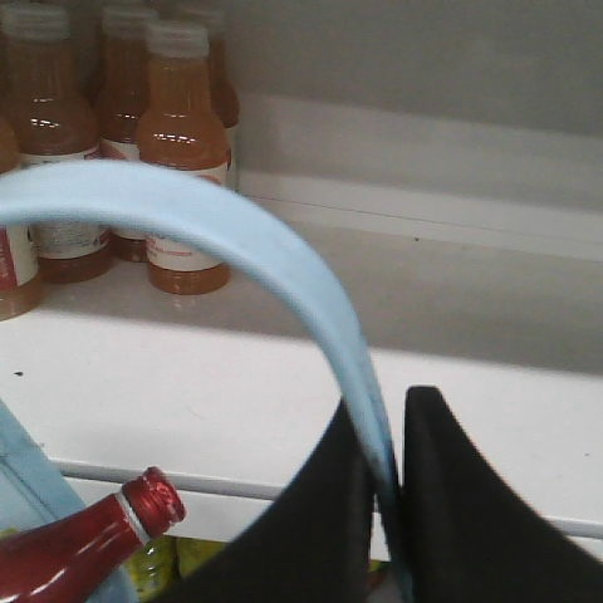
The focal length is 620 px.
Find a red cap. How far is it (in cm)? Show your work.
Location: (152, 495)
Opposite edges: (138, 477), (171, 525)
Size in pixels = √((171 − 138)² + (525 − 477)²) = 58 px
Physical size ≈ 2.1 cm
Distance from the camera = focal length × physical size / size in pixels = 620 × 2.1 / 58 = 22.4 cm
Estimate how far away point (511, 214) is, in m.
0.625
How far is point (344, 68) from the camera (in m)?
0.573
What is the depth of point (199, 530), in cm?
34.1
